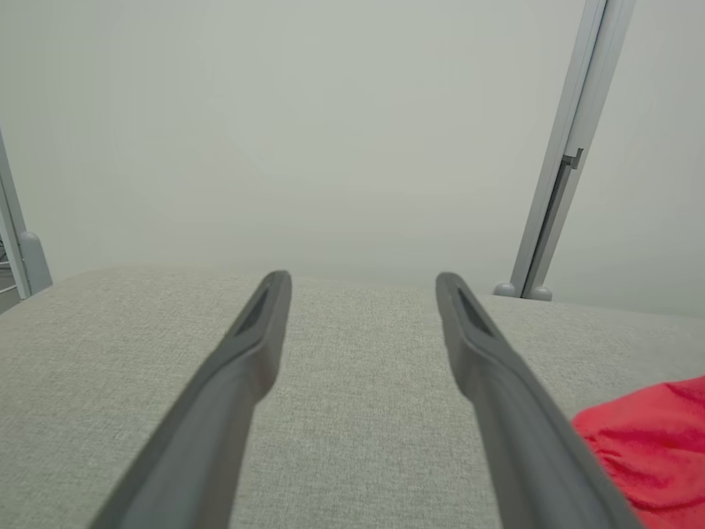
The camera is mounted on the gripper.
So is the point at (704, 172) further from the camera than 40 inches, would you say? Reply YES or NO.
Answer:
NO
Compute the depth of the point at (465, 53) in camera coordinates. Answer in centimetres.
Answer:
It's about 56.4 centimetres away.
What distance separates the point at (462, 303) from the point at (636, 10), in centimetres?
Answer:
Roughly 68.7 centimetres in a straight line.
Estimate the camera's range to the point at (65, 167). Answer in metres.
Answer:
The point at (65, 167) sits about 0.729 metres away.
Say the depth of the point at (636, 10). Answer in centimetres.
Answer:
I'd estimate 50.9 centimetres.
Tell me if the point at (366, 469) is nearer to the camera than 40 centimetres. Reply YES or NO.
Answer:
YES
